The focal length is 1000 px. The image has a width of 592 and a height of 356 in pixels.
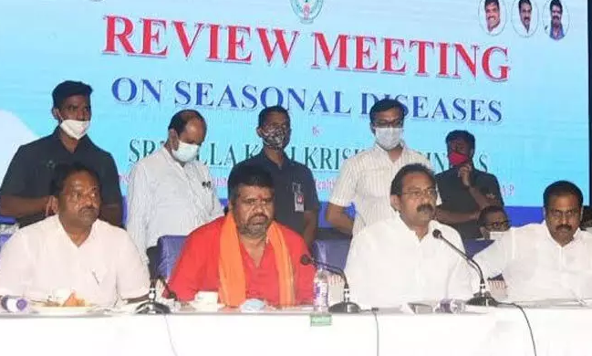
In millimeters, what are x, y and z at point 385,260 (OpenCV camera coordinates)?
(336, 311, 3776)

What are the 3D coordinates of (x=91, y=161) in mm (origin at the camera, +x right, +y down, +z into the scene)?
(-990, -82, 4863)

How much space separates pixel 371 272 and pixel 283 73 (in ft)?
8.26

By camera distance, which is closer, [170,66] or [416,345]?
[416,345]

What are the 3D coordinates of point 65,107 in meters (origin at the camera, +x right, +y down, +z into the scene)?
(-1.12, -0.34, 4.87)

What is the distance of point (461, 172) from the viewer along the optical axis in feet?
19.5

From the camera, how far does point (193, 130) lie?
16.0 ft

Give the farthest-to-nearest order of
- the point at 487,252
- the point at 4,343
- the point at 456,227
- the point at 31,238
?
1. the point at 456,227
2. the point at 487,252
3. the point at 31,238
4. the point at 4,343

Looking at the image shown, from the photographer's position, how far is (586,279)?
13.6 ft

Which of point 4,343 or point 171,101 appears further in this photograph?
point 171,101

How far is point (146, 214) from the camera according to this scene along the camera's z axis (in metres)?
4.87

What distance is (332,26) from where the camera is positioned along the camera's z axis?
6.15 metres

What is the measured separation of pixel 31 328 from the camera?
2489 mm

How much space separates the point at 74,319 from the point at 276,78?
3.64m

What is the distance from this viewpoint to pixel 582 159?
22.0 ft

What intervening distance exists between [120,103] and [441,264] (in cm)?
258

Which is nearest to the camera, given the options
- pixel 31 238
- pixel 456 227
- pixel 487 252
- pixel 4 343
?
pixel 4 343

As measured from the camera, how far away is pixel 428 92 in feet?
20.7

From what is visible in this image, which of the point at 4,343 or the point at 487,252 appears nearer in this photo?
the point at 4,343

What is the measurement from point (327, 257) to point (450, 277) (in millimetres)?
484

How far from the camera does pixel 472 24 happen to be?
6.46 m

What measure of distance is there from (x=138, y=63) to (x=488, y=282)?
2679 millimetres

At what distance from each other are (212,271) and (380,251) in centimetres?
64
